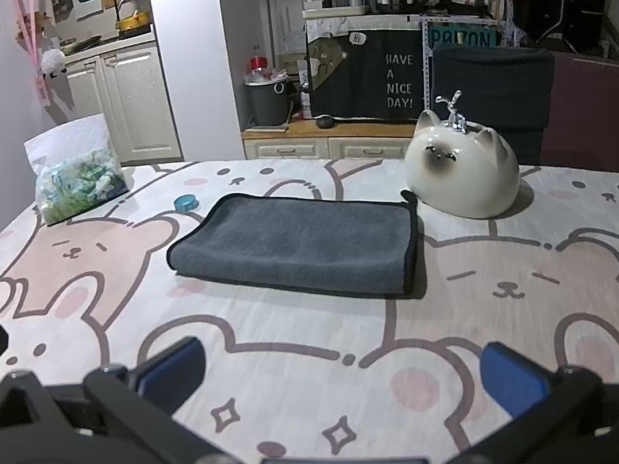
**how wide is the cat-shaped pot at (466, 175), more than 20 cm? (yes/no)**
No

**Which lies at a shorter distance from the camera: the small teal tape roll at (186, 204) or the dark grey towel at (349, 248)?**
The dark grey towel

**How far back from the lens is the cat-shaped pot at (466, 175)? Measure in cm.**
About 53 cm

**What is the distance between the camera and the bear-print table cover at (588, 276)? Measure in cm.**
About 44 cm

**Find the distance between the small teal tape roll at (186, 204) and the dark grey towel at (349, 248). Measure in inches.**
About 12 in

